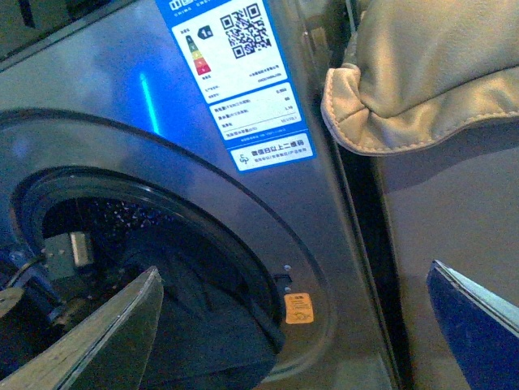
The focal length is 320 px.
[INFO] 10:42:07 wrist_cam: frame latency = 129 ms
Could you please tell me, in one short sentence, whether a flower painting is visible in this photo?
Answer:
No, there is no flower painting in view.
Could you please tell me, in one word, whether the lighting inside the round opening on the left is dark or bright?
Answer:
Dark
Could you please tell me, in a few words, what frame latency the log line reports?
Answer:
129 ms
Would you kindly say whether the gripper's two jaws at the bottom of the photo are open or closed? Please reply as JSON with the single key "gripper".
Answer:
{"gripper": "open"}
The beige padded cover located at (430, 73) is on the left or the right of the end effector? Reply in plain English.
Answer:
That's right.
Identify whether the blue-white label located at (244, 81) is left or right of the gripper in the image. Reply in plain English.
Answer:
left
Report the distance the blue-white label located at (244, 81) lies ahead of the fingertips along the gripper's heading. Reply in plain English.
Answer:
The blue-white label located at (244, 81): 15.4 centimeters.
